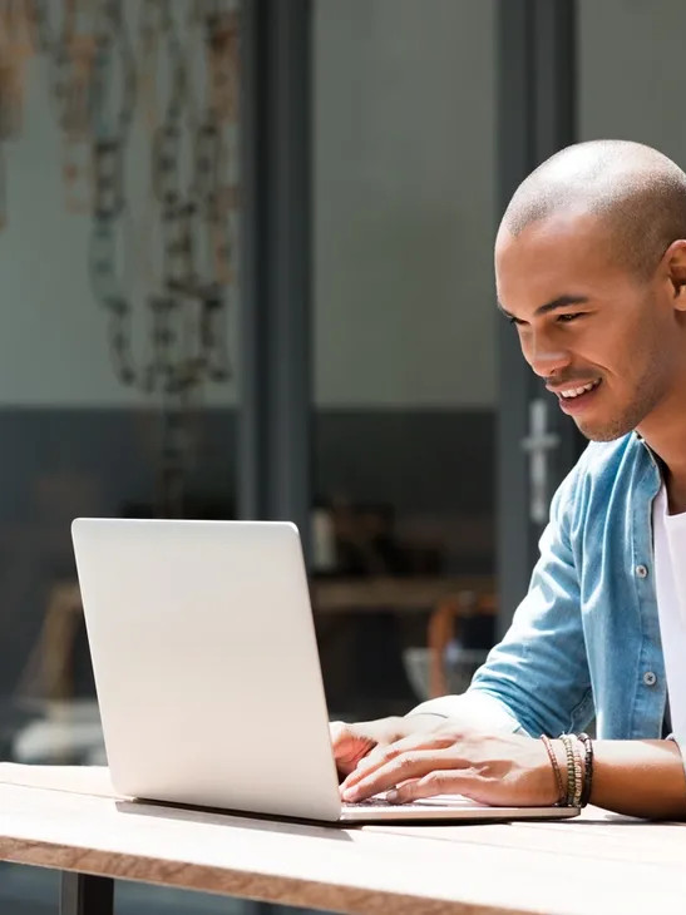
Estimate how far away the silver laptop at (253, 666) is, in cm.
294.3
